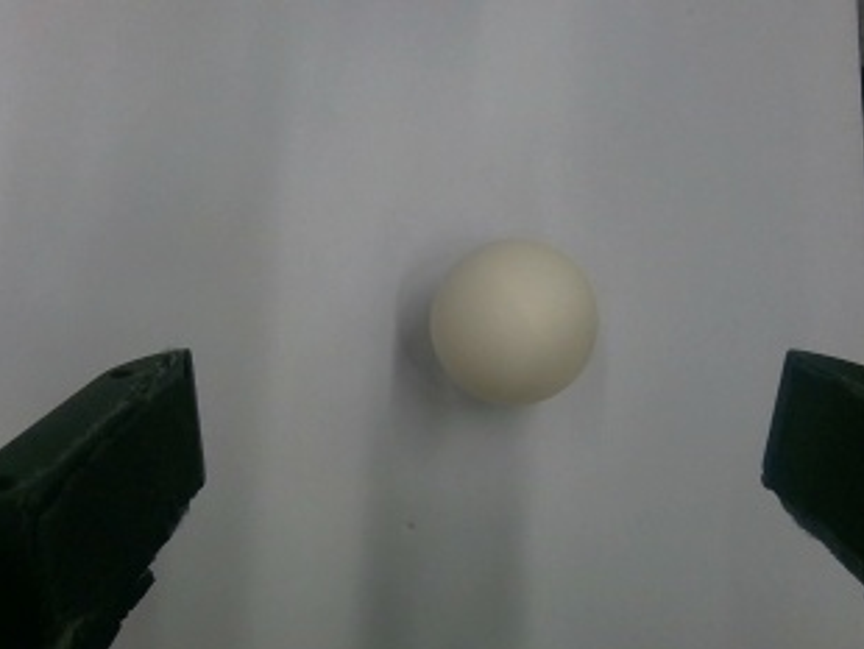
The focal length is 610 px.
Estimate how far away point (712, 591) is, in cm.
16.4
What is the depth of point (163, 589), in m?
0.159
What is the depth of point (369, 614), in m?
0.160
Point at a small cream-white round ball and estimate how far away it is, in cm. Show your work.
Position in the image: (514, 324)
Edges: (427, 323), (597, 323)
Span in the image = 597 − 427 = 170 px
True span ≈ 3.9 cm
Distance from the camera = focal length × true span / span in the image = 610 × 3.9 / 170 = 14.0 cm
